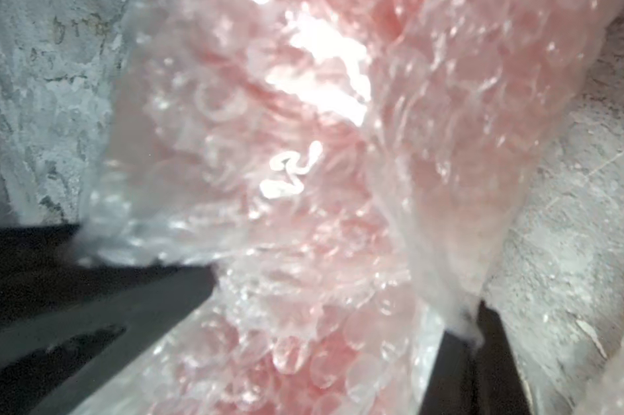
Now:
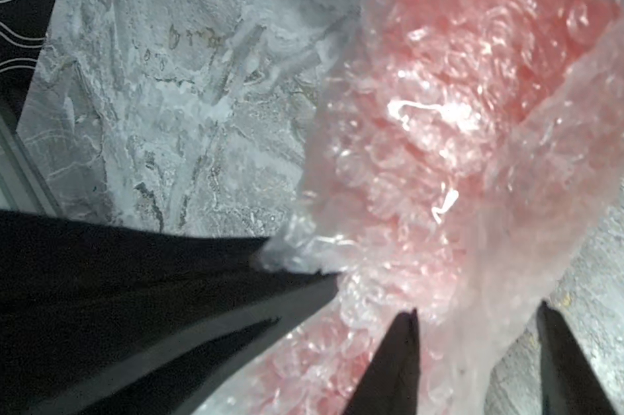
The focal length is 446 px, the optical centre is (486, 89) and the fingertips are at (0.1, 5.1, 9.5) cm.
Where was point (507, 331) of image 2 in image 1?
[442, 302]
